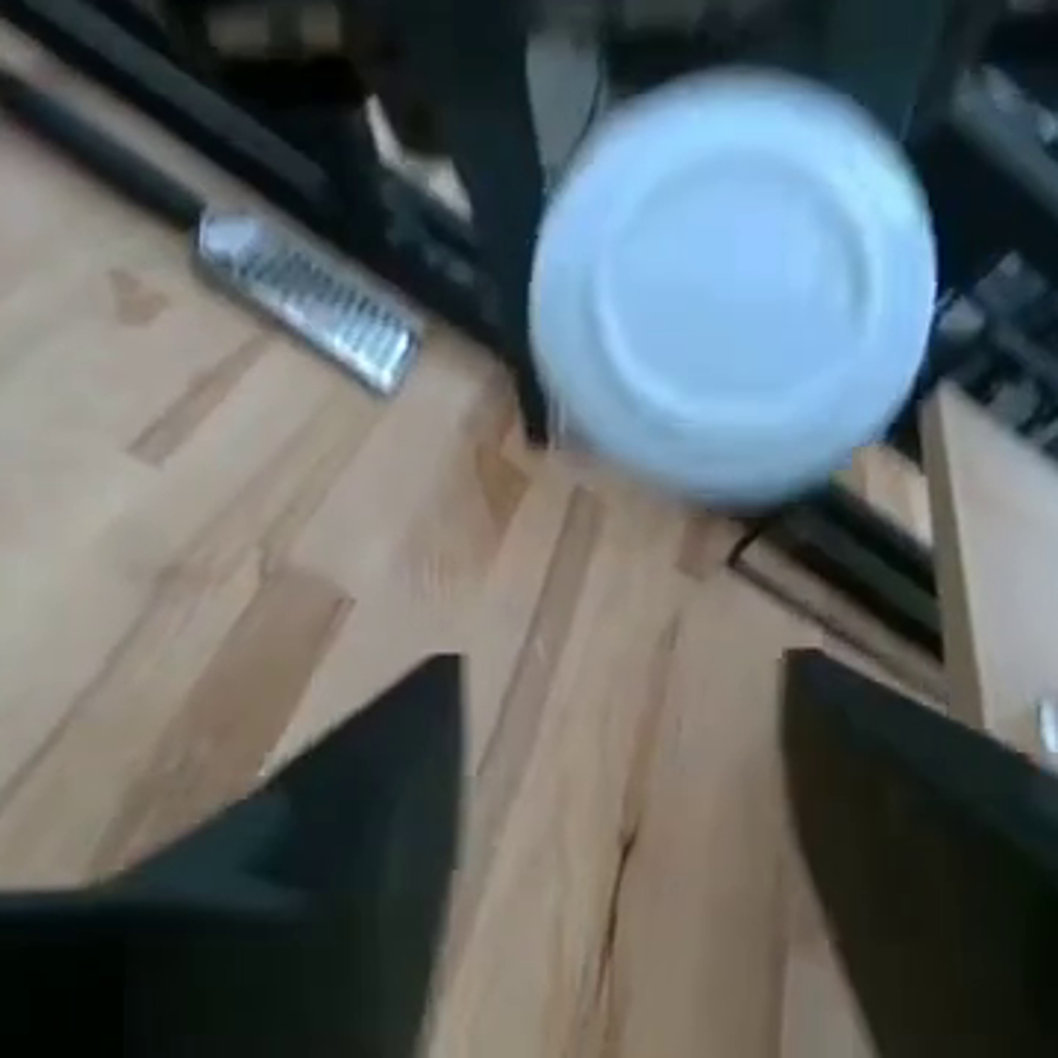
What is the position of the white lid expressed in the camera frame? Axes: x right, y down, z forward. Answer in cm. Answer: (2.1, -2.9, 10.4)
